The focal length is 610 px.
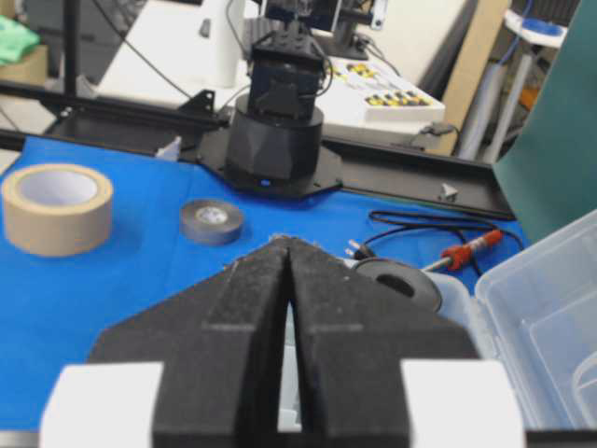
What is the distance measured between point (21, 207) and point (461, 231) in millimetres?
484

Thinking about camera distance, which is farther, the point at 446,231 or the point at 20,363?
the point at 446,231

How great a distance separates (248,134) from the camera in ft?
2.434

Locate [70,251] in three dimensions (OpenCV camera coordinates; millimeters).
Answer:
(-224, 19, 605)

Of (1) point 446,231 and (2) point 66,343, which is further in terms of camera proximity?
(1) point 446,231

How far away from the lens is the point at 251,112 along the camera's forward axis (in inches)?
28.90

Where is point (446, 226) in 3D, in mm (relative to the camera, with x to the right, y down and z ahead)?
(181, -8, 724)

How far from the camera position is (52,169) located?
2.081 feet

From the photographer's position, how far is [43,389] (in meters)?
0.458

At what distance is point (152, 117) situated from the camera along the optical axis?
93.8 cm

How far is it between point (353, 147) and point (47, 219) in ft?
1.549

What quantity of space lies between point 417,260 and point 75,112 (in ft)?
1.990

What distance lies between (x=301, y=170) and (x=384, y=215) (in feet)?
0.392

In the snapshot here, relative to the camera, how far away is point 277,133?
2.389ft

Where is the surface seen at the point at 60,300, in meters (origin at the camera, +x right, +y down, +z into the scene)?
(-0.212, 0.061, 0.549)

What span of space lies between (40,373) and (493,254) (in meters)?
0.489

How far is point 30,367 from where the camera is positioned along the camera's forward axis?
47.6 centimetres

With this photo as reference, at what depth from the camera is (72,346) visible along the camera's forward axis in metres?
0.499

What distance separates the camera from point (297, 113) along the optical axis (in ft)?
2.362

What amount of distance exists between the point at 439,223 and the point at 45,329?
1.519ft

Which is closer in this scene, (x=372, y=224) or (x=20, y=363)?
(x=20, y=363)
